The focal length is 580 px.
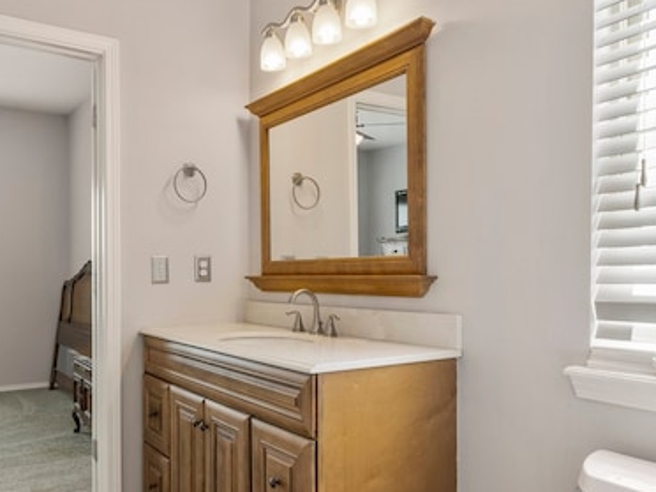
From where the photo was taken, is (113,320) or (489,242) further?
(113,320)

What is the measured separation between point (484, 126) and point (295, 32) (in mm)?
991

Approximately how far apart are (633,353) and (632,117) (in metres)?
0.54

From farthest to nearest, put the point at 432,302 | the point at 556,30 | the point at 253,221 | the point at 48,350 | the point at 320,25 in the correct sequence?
1. the point at 48,350
2. the point at 253,221
3. the point at 320,25
4. the point at 432,302
5. the point at 556,30

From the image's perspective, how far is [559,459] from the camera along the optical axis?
150cm

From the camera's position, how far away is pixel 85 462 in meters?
3.11

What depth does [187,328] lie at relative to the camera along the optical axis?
2.36m

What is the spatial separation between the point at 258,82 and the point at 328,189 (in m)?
0.74

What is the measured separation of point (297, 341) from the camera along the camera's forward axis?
2.06 m

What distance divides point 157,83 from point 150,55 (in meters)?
0.12

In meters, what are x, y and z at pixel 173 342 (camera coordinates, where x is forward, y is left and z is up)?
(2.10, 0.58, -0.36)

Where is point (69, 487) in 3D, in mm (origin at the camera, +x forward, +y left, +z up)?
(2723, 1310, -1225)

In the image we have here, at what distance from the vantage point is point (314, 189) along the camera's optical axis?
236 cm

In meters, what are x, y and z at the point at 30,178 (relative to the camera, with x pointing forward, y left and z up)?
(4.91, 2.66, 0.60)

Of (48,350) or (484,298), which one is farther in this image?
(48,350)

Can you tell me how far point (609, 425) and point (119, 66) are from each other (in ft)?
7.03

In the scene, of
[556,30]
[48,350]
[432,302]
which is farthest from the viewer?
[48,350]

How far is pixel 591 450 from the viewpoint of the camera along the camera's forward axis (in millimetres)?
1434

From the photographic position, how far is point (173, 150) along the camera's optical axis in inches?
98.3

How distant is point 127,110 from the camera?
2.38 meters

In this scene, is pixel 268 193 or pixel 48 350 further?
pixel 48 350

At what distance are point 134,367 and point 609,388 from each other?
1755 mm

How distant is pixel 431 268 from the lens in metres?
1.85
